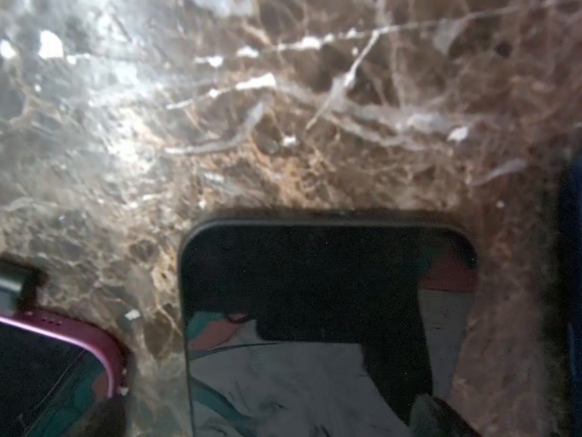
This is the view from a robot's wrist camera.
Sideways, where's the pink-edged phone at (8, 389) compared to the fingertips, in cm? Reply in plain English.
The arm's lateral step to align the jaws with the pink-edged phone at (8, 389) is 8 centimeters to the left.

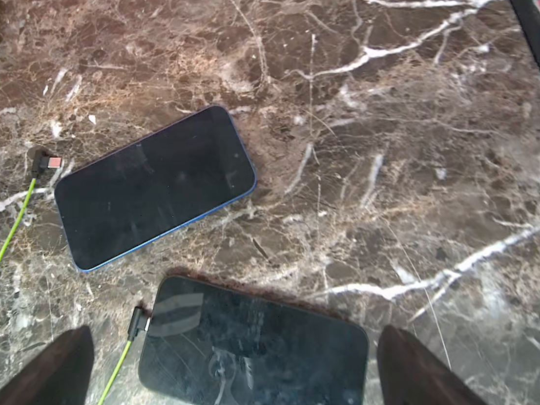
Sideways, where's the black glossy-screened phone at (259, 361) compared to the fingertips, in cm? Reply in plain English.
The arm's lateral step to align the jaws with the black glossy-screened phone at (259, 361) is 2 centimeters to the right.

